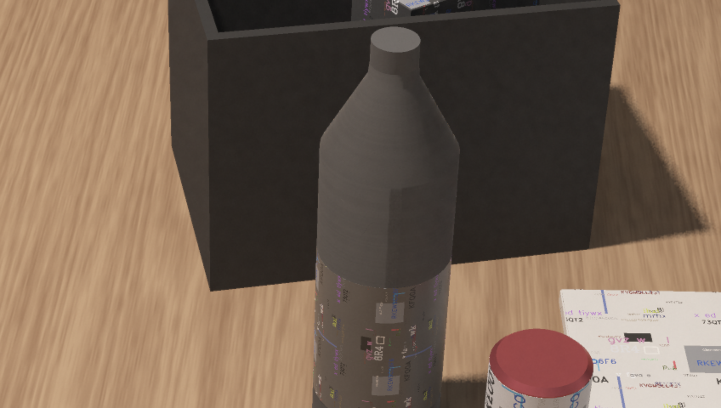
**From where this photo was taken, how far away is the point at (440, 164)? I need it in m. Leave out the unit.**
1.20

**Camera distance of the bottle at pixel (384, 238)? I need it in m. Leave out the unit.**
1.21

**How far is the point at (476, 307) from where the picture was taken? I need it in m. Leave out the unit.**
1.47

